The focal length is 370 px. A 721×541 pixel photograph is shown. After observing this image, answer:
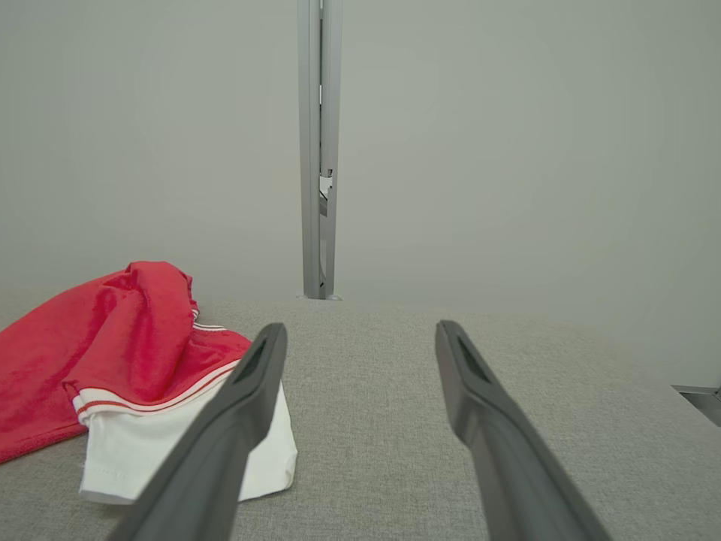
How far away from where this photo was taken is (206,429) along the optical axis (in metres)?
0.07

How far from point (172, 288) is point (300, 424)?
178mm

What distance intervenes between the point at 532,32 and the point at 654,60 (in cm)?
20.7

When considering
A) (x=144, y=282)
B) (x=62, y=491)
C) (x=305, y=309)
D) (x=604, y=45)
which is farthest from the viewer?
(x=604, y=45)

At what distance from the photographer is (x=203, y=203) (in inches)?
28.45

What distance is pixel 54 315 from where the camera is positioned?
1.059 feet

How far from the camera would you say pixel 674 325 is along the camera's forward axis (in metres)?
0.78

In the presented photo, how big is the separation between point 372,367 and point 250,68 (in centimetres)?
56.0

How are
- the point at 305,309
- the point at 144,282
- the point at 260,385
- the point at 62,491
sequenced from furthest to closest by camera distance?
the point at 305,309 > the point at 144,282 > the point at 62,491 > the point at 260,385

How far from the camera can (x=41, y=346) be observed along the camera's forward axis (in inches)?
11.78

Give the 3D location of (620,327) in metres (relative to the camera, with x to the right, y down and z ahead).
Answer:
(0.554, 0.121, 0.789)

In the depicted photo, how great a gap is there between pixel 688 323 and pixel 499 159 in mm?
554

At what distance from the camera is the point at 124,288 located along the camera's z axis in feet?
1.14

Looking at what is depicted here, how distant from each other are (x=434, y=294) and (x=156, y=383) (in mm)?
603

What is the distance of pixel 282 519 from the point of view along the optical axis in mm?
215

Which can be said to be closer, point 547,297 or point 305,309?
point 305,309

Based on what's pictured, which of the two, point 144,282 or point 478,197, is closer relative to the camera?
point 144,282

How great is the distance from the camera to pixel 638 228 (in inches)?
27.55

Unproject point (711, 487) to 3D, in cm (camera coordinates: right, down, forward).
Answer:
(24.9, 15.4, 25.3)

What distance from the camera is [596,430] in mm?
296

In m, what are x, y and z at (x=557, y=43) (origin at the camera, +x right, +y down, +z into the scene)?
(0.324, -0.374, 0.600)

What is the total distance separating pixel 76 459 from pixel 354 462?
0.19m

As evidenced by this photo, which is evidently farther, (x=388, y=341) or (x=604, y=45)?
(x=604, y=45)
